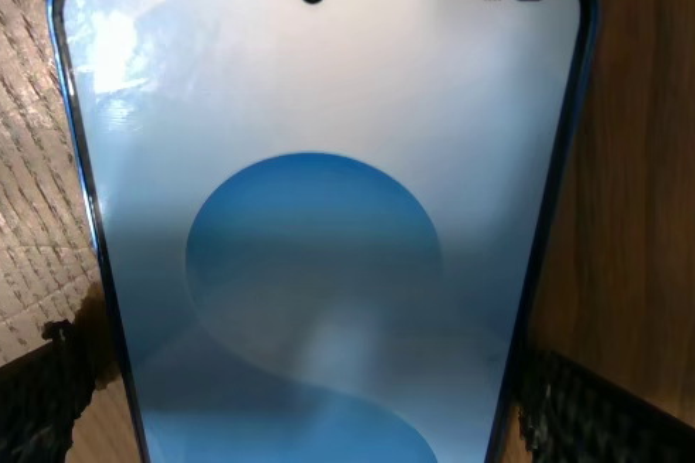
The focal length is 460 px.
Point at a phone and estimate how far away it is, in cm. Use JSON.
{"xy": [322, 96], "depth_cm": 6.8}
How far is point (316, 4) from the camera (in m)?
0.063
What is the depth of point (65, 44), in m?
0.066
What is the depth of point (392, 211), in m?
0.075
